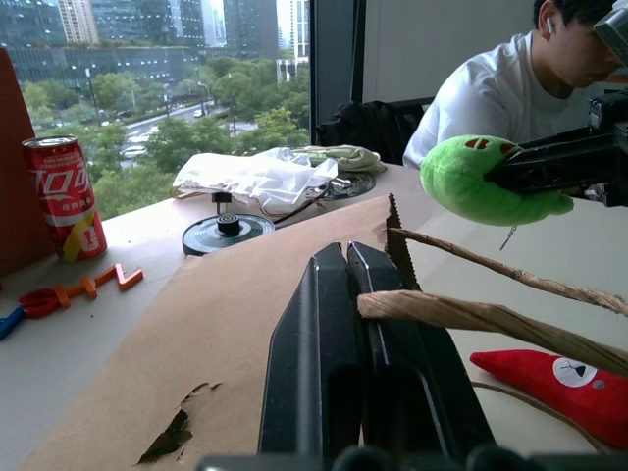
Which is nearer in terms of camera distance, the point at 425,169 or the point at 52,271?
the point at 425,169

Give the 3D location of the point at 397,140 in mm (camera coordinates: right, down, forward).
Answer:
(204, -239, 931)

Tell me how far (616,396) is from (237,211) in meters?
0.482

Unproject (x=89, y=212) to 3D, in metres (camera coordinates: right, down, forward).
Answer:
(-0.267, -0.033, 0.461)

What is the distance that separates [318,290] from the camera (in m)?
0.069

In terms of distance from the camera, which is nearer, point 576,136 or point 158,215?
point 576,136

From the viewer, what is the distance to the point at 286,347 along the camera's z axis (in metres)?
0.062

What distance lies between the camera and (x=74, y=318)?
0.372m

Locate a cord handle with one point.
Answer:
(471, 320)

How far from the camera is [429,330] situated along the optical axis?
0.062 m

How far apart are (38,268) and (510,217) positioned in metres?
0.502

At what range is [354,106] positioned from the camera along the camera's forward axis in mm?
915

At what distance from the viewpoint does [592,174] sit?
0.204m

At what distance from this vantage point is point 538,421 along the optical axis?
25.5 centimetres

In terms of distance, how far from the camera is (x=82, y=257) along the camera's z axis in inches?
18.62

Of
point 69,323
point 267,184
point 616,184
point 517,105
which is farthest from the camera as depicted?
point 517,105

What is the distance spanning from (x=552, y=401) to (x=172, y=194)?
22.51 inches

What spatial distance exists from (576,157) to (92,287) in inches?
17.13
